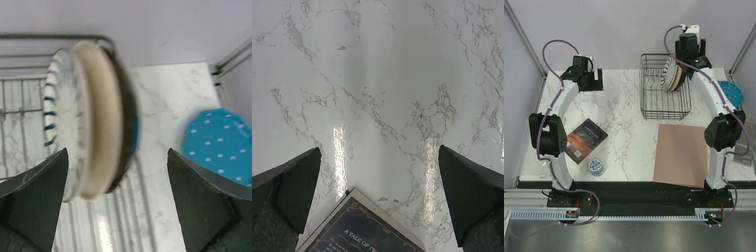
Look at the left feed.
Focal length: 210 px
the depth at the teal dotted plate seen at 223,147, in mm? Return JSON.
Answer: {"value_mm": 454}
What depth does the camera see the spot at 103,226 at, in mm? Return JSON.
Answer: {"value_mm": 359}
Does the spot at 117,171 sit beyond the 500 mm mark from the camera? Return JSON.
Answer: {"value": false}
Which sits closer to the camera, the spot at 15,209 or the spot at 187,81, in this frame? Return JSON.
Answer: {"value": "spot at 15,209"}
What's the camera's distance to the spot at 100,128, in mm? Return JSON.
Answer: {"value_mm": 205}
